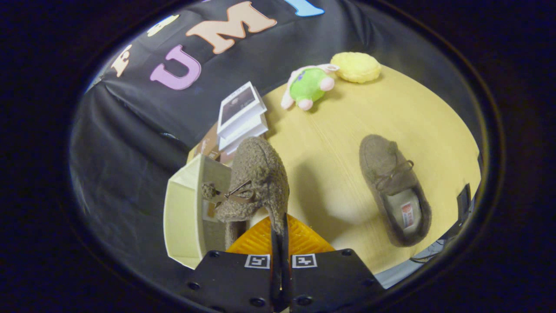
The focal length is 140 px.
As the crow flies, the cream storage box near (184, 218) to pixel (301, 91) is 21in.
The depth of pixel (172, 131) exceeds that of the yellow table near (339, 143) by 20in.
The camera sees pixel (301, 91) at a depth of 14in.
Between the yellow round cushion near (356, 68) and the yellow table near (339, 143), the distance is 12in.
Seen from the camera, the cream storage box near (184, 218) lies at a depth of 12in.
In camera coordinates, the yellow round cushion near (356, 68) has a depth of 12in.
Looking through the camera, pixel (190, 211) is about 13in away.
Looking at pixel (268, 261) and pixel (308, 72), what sits nearer the lens is pixel (268, 261).
